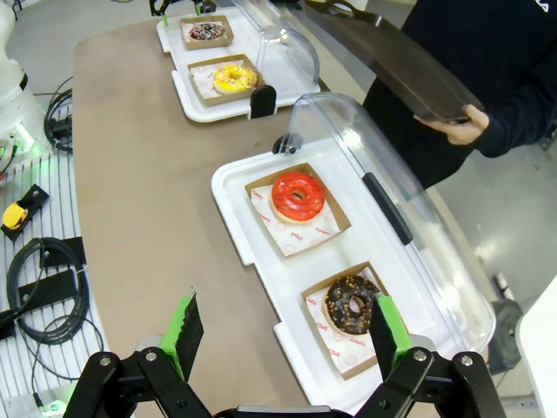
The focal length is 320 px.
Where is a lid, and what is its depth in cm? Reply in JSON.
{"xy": [324, 117], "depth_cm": 41.1}
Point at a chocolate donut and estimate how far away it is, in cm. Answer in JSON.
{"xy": [354, 291], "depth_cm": 45.4}
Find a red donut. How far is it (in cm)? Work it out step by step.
Position in the image: (297, 193)
Endpoints: (271, 197), (324, 197)
Size in the image = 324 − 271 = 53 px
Real size ≈ 8.7 cm
Depth = focal length × real size ÷ size in the image = 320 × 8.7 ÷ 53 = 52.5 cm
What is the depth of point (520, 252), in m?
1.683
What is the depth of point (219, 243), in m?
0.497
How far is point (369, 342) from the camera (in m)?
0.446
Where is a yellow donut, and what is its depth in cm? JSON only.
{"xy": [232, 77], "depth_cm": 64.3}
